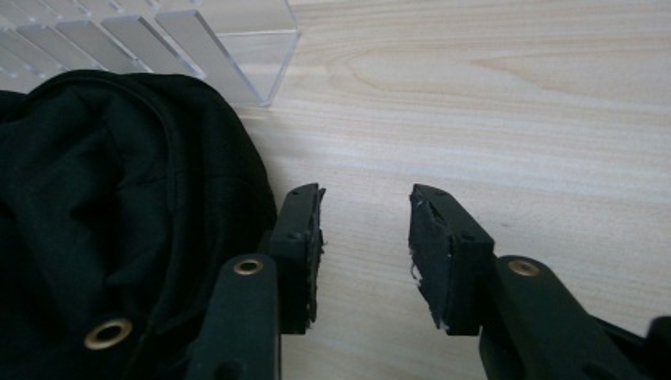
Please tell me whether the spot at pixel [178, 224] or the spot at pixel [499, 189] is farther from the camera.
The spot at pixel [499, 189]
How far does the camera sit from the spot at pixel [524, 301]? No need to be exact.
Around 6 centimetres
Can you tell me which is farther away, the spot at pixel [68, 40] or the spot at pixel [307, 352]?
The spot at pixel [68, 40]
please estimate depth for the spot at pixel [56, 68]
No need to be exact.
Around 23 centimetres
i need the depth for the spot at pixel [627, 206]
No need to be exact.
Around 13 centimetres
